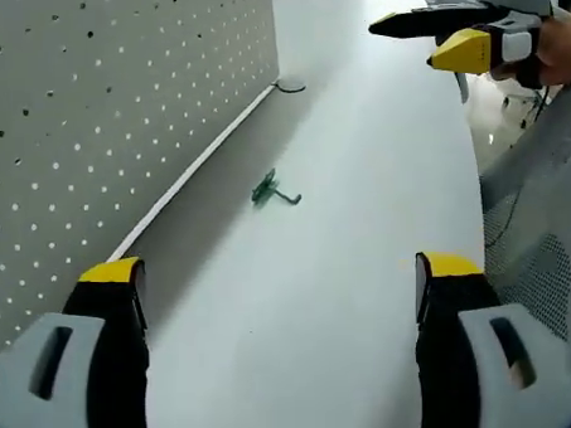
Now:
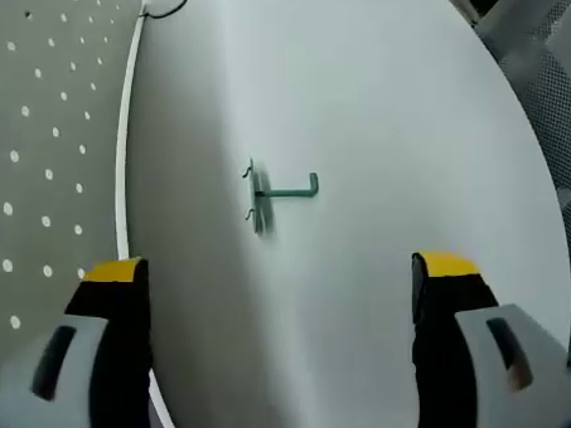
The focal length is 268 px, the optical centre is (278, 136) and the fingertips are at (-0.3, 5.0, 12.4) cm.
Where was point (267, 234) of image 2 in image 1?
[258, 206]
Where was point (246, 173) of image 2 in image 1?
[269, 173]
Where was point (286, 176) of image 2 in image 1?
[287, 189]
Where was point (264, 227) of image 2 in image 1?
[259, 202]
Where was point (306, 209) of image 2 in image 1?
[285, 207]
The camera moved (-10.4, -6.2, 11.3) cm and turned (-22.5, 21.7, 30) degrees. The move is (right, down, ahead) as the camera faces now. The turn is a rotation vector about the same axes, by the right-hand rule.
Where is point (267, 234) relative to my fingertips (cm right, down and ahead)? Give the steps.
Match in image 1: (258, 206)
Lens distortion: small
Without the rotation = (258, 206) rotated by (22.5, -21.7, -30) degrees = (167, 132)
Shift in y = 132 − 234 = -102 px
Pixels from centre = 132 − 136 = -4 px
Depth = (focal length × move down − pixels from centre × move ahead) ÷ shift = (268 × (-6.2) − (-4) × 11.3) ÷ (-102) = (-1661.6 − (-45.2)) ÷ (-102) = -1616.4 ÷ (-102) = 15.8 cm
Right of the camera ≈ -0.6 cm
Down from the camera ≈ 6.1 cm
From the fingertips = (right, down, depth) − fingertips = (-0.6, 6.1, 15.8) − (-0.3, 5.0, 12.4) = (-0.3, 1.1, 3.4) cm
Is that point where the fingertips would close? no
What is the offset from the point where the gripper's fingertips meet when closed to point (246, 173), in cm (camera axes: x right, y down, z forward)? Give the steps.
Match in image 1: (269, 173)
Lens distortion: small
Without the rotation = (269, 173) rotated by (22.5, -21.7, -30) degrees = (157, 97)
Shift in x = 157 − 246 = -89 px
Pixels from centre = 157 − 278 = -121 px
Depth = (focal length × move right − pixels from centre × move ahead) ÷ shift = (268 × (-10.4) − (-121) × 11.3) ÷ (-89) = (-2787.2 − (-1367.3)) ÷ (-89) = -1419.9 ÷ (-89) = 16.0 cm
Right of the camera = (x − centre x) × depth ÷ focal length = (246 − 278) × 16.0 ÷ 268 = -1.9 cm
Down from the camera = (y − centre y) × depth ÷ focal length = (173 − 136) × 16.0 ÷ 268 = 2.2 cm
From the fingertips = (right, down, depth) − fingertips = (-1.9, 2.2, 16.0) − (-0.3, 5.0, 12.4) = (-1.6, -2.8, 3.6) cm
Is that point where the fingertips would close? no
